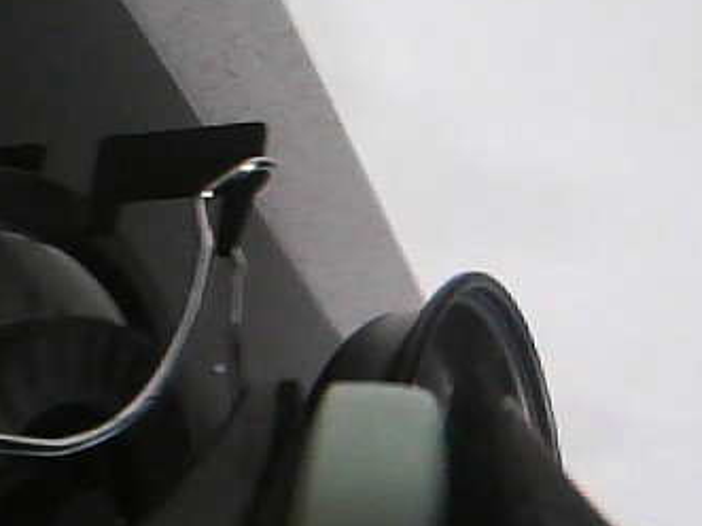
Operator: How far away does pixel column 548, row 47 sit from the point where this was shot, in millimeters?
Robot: about 452 mm
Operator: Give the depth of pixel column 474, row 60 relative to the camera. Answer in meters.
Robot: about 0.468 m
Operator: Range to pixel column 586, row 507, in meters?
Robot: about 0.093 m
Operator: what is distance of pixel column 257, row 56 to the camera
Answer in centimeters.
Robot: about 43.6 cm
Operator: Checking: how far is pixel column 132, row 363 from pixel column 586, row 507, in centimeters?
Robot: about 19.6 cm
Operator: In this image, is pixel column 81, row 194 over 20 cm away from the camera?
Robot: yes
